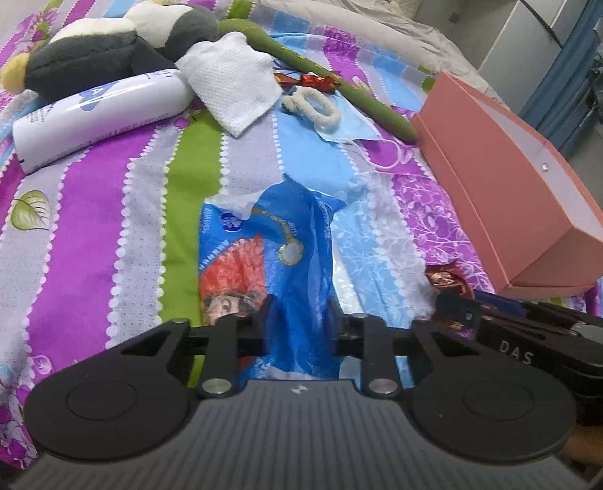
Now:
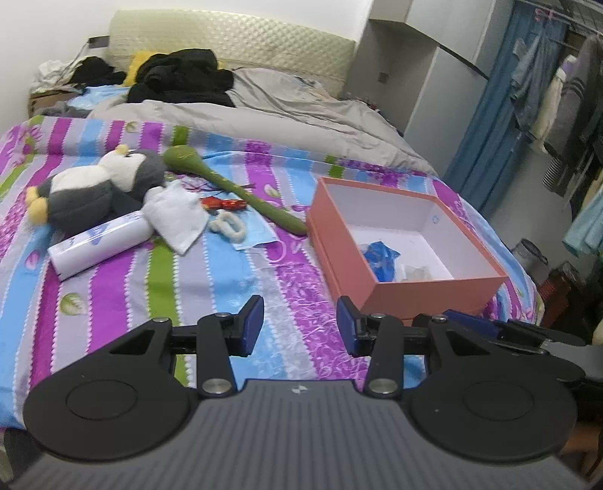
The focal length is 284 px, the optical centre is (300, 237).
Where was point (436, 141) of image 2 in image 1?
[502, 95]
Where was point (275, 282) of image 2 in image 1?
[391, 198]
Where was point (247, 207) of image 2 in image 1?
[335, 92]
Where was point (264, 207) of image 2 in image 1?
[358, 95]
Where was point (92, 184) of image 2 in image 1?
[104, 32]
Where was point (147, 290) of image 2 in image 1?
[166, 186]
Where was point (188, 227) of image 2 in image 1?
[251, 95]
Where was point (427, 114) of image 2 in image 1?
[499, 64]
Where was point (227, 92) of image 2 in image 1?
out of view
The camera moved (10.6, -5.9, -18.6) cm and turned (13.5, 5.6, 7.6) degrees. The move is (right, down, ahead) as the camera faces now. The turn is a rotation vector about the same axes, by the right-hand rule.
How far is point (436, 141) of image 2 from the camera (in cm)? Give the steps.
Match in image 1: (502, 95)
Lens distortion: too large to triangulate
Depth ≈ 213.6 cm
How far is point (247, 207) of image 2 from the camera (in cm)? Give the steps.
Match in image 1: (335, 92)
Lens distortion: too large to triangulate
Depth ≈ 60.8 cm
